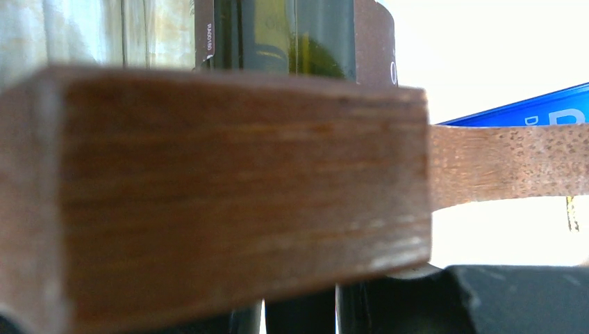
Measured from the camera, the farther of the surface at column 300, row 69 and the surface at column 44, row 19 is the surface at column 44, row 19.
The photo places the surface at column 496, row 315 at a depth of 0.031 m.
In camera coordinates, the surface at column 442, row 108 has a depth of 0.392 m.
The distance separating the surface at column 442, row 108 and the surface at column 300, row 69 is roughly 0.359 m.
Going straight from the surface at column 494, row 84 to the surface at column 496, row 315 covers 0.510 m.
